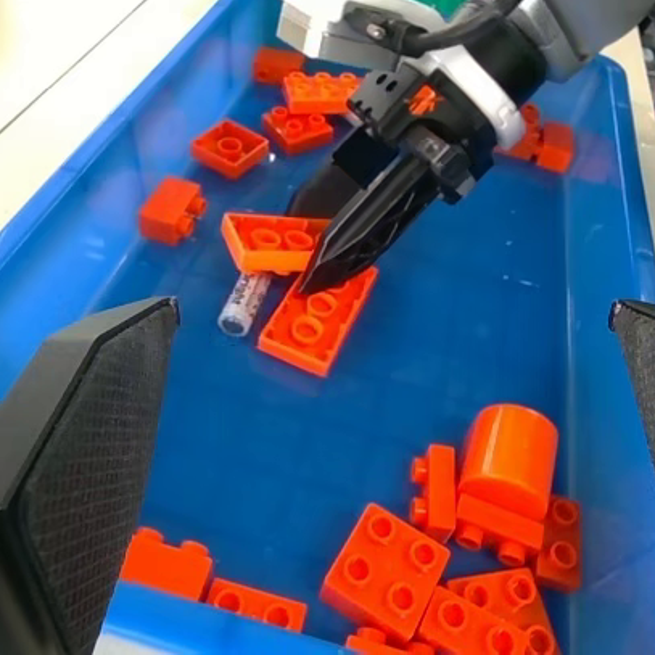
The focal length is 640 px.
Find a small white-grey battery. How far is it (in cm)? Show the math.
Position in the image: (243, 301)
Opposite edges: (229, 333), (257, 276)
Size in pixels = √((257 - 229)² + (333 - 276)²) = 64 px
Actual size ≈ 2.6 cm
Distance from the camera = focal length · actual size / size in pixels = 640 · 2.6 / 64 = 26.0 cm
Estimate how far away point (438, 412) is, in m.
0.251
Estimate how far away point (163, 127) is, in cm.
29.4
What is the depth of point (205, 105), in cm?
33.5
